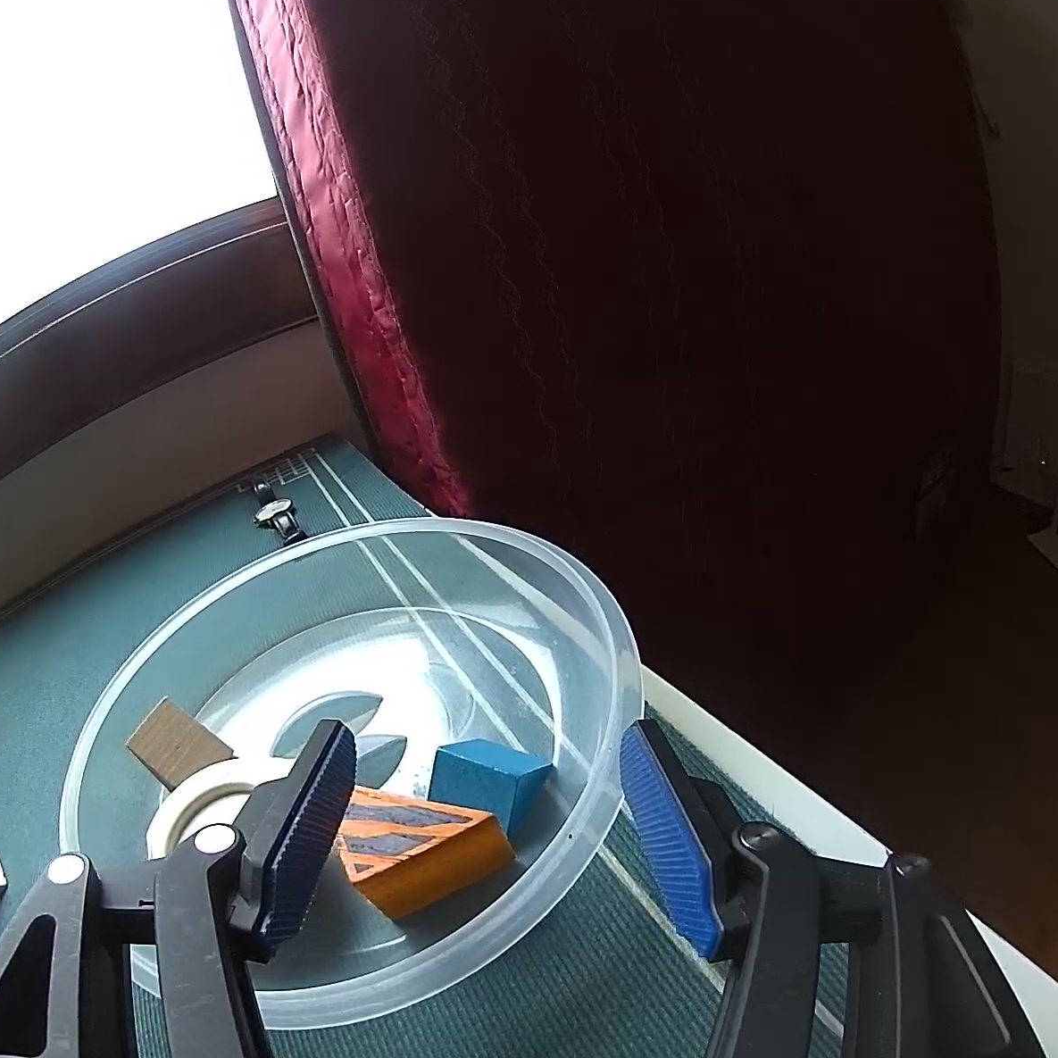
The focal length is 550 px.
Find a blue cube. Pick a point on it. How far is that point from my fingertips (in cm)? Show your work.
Where the fingertips would meet: at (498, 738), depth ≈ 12.9 cm
Blue cube: at (488, 778), depth ≈ 16.0 cm
Ahead = object depth - fingertip depth = 16.0 - 12.9 = 3.1 cm
Right of the fingertips ≈ -0.3 cm
Down from the fingertips ≈ 2.2 cm
Straight-line distance = sqrt(ahead^2 + right^2 + down^2) = sqrt(3.1^2 + (-0.3)^2 + 2.2^2) = 3.8 cm
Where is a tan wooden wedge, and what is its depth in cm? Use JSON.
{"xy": [176, 745], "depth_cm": 19.6}
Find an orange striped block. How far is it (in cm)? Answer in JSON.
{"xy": [420, 851], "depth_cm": 13.0}
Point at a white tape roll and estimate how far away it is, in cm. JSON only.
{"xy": [193, 803], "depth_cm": 16.2}
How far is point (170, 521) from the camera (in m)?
0.465
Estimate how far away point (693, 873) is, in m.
0.071
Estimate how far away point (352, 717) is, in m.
0.214
